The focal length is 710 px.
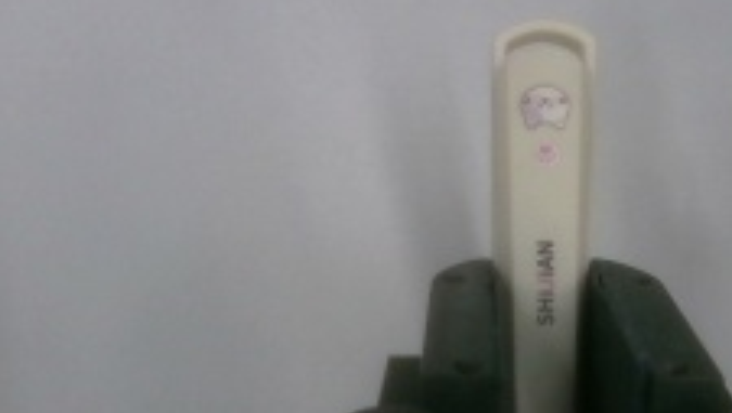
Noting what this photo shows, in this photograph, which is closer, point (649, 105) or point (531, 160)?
point (531, 160)

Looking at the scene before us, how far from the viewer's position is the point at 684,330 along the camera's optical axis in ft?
0.244

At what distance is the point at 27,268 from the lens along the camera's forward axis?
164 mm

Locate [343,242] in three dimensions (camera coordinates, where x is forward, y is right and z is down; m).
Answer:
(0.155, -0.004, 0.008)

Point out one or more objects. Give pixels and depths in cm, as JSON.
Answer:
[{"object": "white nail clipper", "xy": [541, 173], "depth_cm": 8.0}]

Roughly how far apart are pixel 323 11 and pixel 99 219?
0.221 ft

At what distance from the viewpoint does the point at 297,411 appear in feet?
0.486

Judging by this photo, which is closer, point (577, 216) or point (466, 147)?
point (577, 216)

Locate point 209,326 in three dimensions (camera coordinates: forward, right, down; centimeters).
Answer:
(15.5, -3.2, 2.6)

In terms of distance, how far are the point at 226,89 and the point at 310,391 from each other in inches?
2.74

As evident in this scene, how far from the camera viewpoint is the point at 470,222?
152 mm

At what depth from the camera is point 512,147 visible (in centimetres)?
8.1

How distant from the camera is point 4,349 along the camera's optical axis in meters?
0.160

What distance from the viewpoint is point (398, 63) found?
0.162m

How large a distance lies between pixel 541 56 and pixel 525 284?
1.04 inches

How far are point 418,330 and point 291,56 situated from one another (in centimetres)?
6.8

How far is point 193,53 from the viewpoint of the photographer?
0.169 meters
